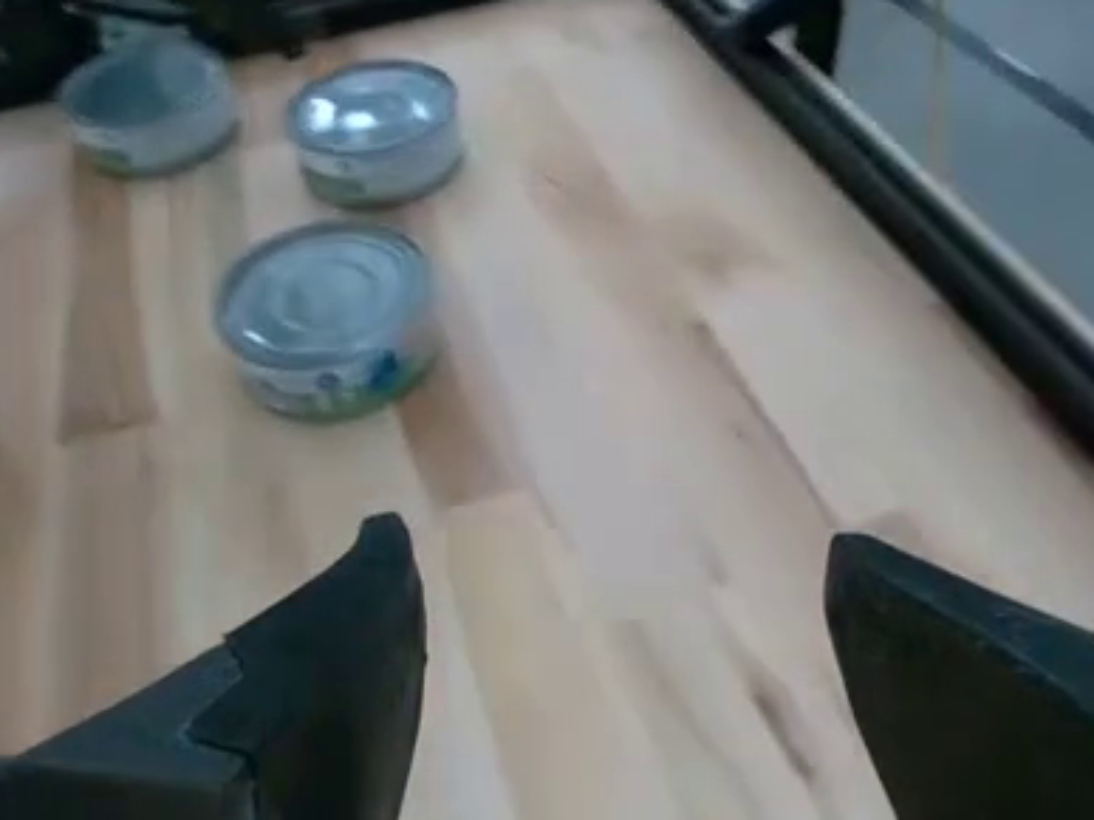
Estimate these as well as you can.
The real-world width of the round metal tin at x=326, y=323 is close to 0.080 m.
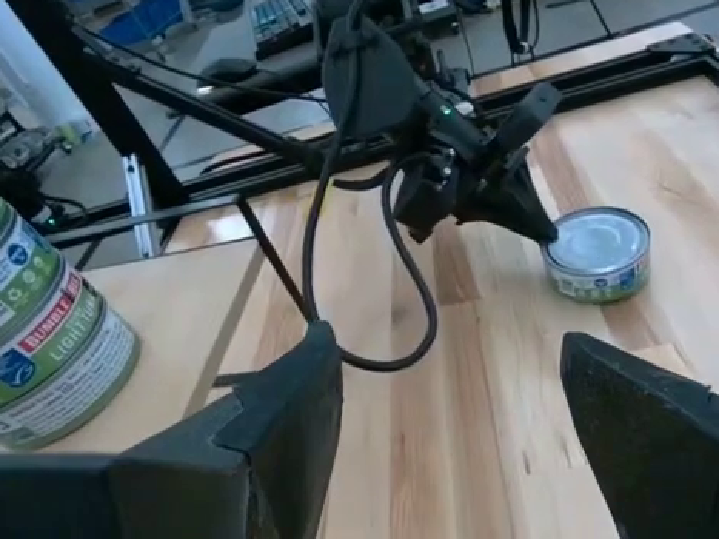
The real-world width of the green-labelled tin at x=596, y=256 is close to 0.079 m.
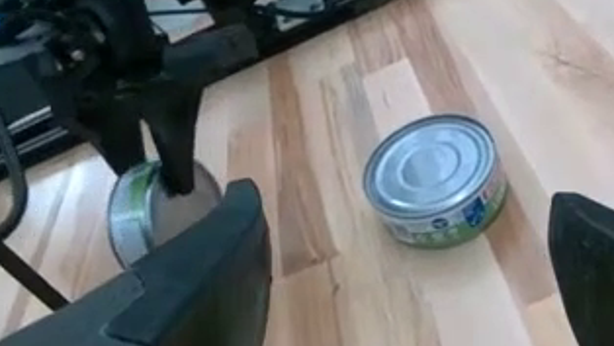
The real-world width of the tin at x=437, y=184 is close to 0.078 m.
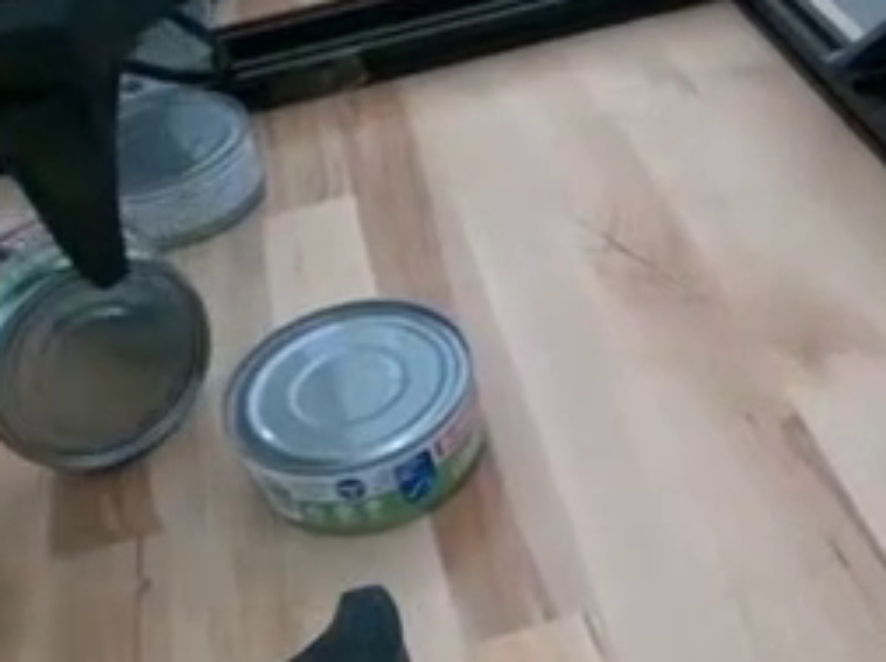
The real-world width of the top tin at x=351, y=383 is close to 0.081 m.
